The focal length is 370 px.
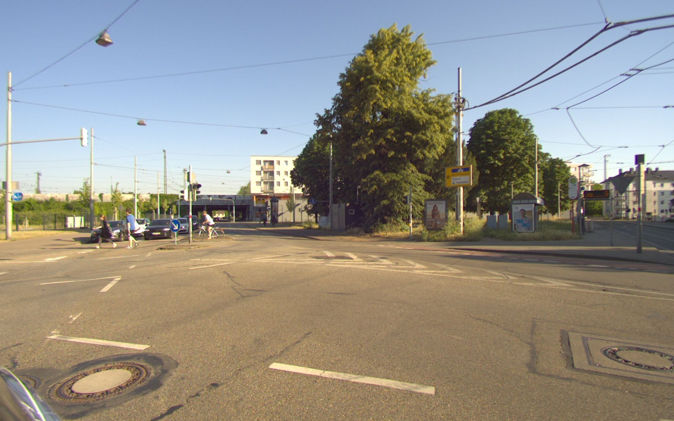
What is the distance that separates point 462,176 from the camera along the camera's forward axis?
903 inches

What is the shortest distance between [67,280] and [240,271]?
386 cm

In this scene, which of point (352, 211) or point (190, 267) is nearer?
point (190, 267)

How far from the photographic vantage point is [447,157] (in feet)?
108

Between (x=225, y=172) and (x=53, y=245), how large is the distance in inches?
1359

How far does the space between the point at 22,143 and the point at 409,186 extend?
22.6m

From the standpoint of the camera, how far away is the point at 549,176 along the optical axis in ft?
266

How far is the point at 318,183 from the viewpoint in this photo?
52.7 meters

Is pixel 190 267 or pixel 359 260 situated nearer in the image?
pixel 190 267

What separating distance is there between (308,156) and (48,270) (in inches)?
1756

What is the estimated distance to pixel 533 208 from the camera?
2587 centimetres

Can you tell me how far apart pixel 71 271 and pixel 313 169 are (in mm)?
44813

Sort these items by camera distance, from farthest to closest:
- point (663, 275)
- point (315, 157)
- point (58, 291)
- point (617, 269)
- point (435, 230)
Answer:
point (315, 157), point (435, 230), point (617, 269), point (663, 275), point (58, 291)

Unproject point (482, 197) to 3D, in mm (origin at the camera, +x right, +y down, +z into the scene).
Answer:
(16246, -1391, 42122)

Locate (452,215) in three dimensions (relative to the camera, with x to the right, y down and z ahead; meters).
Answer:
(7.37, 0.34, 23.90)

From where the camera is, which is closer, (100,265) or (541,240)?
(100,265)

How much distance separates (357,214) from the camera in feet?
113

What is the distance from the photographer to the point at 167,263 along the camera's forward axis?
10951 millimetres

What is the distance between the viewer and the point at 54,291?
22.6 feet

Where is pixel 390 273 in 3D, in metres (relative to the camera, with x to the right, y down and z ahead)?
(1.36, 1.55, 9.46)

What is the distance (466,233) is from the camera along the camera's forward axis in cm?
2403

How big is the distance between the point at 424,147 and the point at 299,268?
19892mm

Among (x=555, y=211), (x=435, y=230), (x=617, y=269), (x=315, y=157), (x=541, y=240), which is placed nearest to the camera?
(x=617, y=269)
